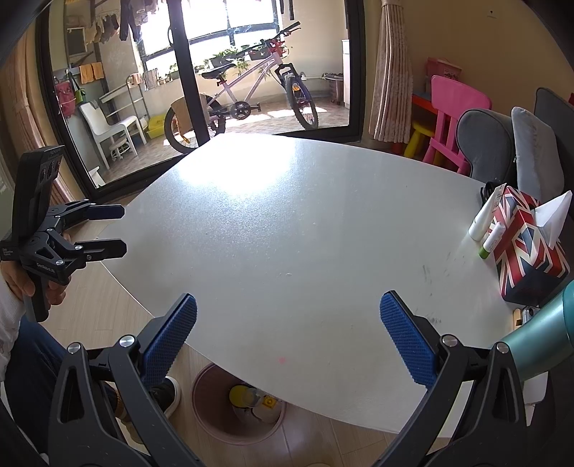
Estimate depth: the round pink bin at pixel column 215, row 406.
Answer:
Approx. 41.5 cm
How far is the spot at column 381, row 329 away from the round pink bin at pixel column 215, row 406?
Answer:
Approx. 48.8 cm
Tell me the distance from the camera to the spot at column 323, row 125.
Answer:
Approx. 176.2 cm
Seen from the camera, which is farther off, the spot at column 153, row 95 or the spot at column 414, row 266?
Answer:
The spot at column 153, row 95
